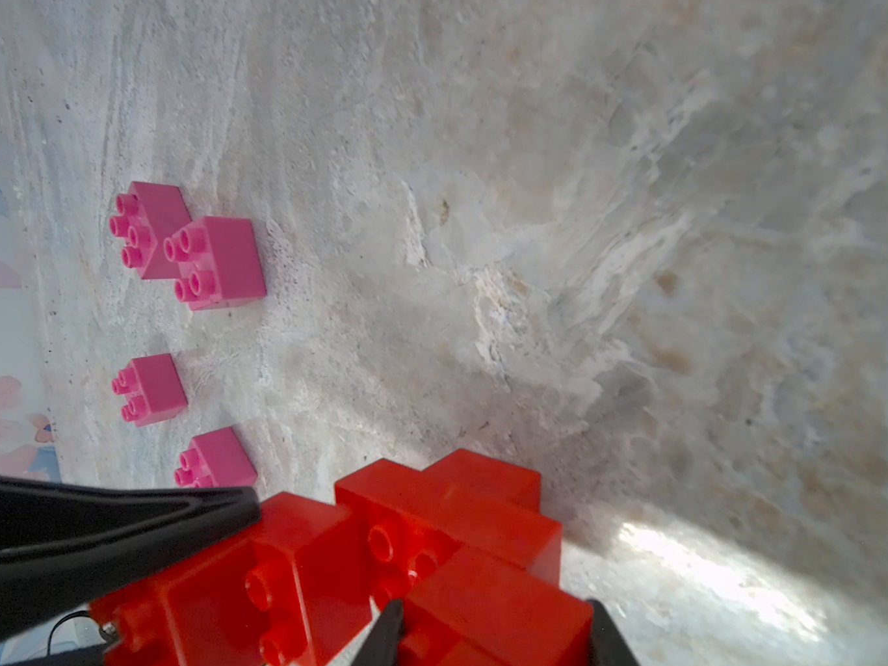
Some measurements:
(1) Could the fingertips reach the square pink studded plastic brick at column 214, row 461 only by traveling more than 50 centimetres in a straight line?
Solution: No.
(2) Which lateral side of the fingertips, as seen in the photo, is the pink lego brick at column 149, row 382 on?
Solution: Left.
